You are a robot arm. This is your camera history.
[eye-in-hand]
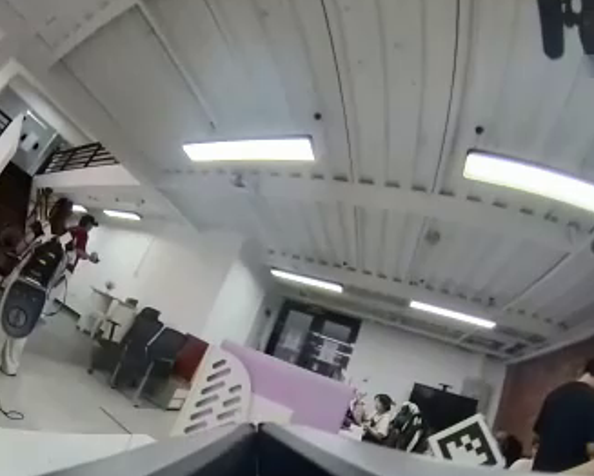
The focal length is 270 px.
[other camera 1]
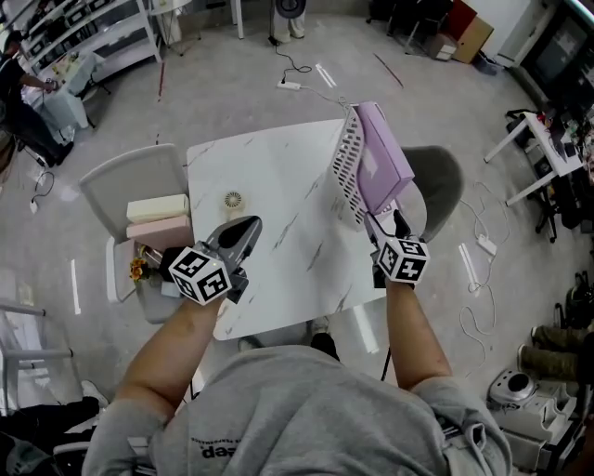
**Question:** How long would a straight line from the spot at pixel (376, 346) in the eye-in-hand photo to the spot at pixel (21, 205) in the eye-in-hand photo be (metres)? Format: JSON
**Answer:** {"estimate_m": 8.77}

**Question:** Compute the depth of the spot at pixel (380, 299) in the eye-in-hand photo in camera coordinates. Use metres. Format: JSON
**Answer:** {"estimate_m": 4.39}

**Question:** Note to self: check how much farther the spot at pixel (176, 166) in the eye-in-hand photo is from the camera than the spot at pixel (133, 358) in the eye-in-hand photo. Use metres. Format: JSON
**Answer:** {"estimate_m": 0.76}

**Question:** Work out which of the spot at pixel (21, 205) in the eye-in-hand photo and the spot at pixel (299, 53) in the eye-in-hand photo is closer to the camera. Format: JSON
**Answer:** {"estimate": "spot at pixel (299, 53) in the eye-in-hand photo"}

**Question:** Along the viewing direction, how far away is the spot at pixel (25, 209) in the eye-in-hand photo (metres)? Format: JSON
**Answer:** {"estimate_m": 4.92}

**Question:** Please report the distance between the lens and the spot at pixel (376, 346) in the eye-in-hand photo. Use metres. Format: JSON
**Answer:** {"estimate_m": 4.60}

